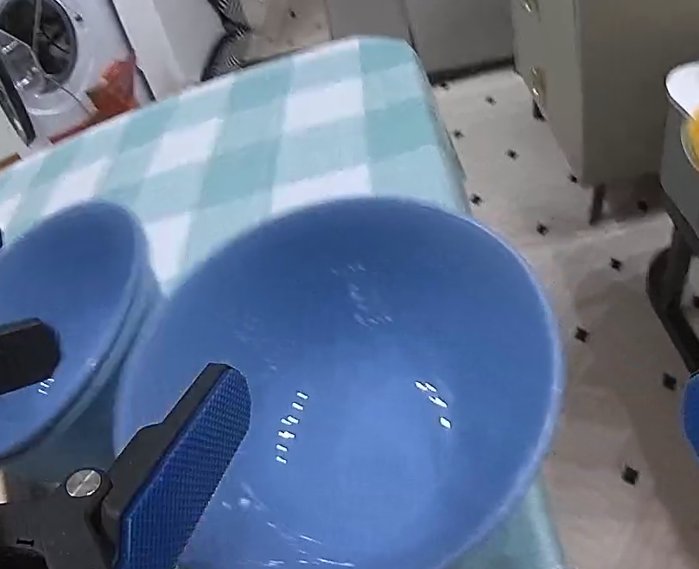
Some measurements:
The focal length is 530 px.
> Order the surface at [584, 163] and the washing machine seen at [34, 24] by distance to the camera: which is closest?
The surface at [584, 163]
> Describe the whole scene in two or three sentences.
Two blue bowls sit close together on a table covered with a checkered cloth, with black and blue gripper fingers reaching in from the lower left. Behind the table are a white washing machine and some cabinets. The floor is pale with small dark diamond shapes.
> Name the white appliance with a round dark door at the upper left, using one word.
Washer
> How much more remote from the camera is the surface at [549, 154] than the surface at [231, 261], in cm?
Around 76.3 cm
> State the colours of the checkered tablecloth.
Teal green and white
